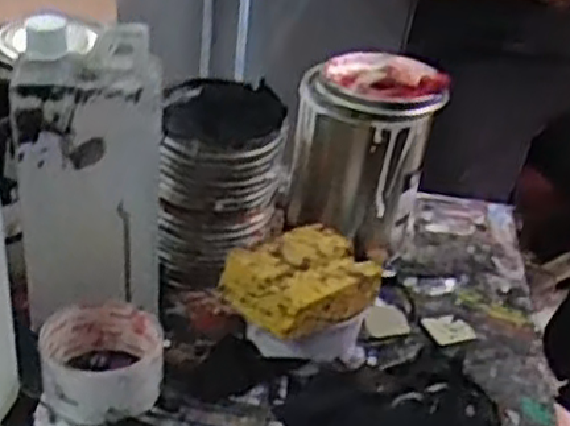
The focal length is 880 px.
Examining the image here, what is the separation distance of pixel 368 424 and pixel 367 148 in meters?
0.298

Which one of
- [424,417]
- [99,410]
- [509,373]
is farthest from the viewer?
[509,373]

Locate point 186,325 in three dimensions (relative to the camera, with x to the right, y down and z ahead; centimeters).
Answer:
(-7.4, 8.5, 66.0)

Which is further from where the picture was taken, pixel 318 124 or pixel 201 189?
pixel 318 124

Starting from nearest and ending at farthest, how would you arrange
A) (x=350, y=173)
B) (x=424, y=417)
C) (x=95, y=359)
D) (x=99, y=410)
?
(x=424, y=417) < (x=99, y=410) < (x=95, y=359) < (x=350, y=173)

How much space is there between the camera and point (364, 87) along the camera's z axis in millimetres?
717

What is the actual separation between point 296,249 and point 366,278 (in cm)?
5.4

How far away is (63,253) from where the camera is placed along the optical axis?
1.989 ft

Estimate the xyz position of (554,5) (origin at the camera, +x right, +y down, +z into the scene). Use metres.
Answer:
(0.476, -0.364, 1.663)

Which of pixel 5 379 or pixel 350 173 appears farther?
pixel 350 173

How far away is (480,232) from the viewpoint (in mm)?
858

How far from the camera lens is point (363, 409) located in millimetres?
491

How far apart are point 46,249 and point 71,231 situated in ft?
0.085

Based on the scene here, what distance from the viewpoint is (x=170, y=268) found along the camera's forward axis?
694 millimetres

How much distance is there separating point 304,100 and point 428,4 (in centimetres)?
105.2

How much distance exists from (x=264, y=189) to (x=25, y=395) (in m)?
0.231

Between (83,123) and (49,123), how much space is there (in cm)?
2.1

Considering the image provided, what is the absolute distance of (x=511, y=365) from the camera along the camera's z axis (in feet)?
2.286

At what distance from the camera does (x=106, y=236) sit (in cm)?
59.9

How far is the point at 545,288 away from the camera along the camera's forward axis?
6.945 ft

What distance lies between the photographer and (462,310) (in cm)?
75.0

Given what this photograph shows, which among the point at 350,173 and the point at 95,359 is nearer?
the point at 95,359

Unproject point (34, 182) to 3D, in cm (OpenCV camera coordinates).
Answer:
(-16.5, -2.0, 57.6)
